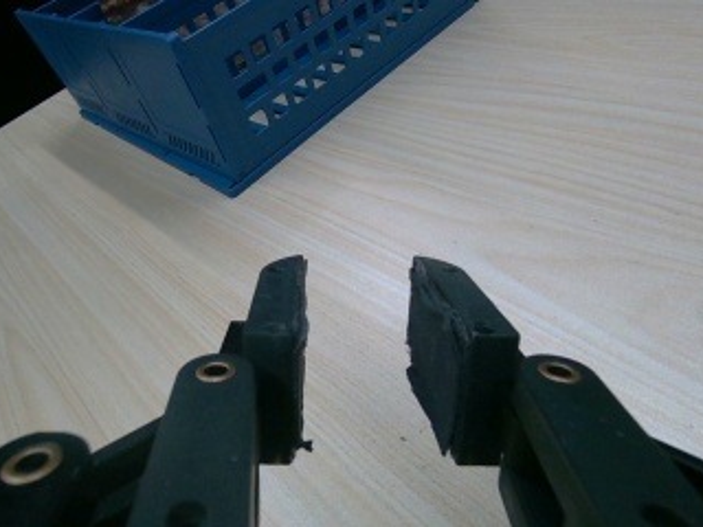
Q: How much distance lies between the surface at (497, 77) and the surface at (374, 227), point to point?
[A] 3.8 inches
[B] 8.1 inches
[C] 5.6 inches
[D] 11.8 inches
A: [C] 5.6 inches
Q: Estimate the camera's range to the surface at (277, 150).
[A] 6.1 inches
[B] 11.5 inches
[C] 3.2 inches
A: [B] 11.5 inches
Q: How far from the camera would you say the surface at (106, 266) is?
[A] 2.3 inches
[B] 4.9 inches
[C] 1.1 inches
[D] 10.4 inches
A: [D] 10.4 inches
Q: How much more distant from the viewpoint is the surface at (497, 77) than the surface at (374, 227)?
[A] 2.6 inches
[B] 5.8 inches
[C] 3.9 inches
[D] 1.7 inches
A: [A] 2.6 inches
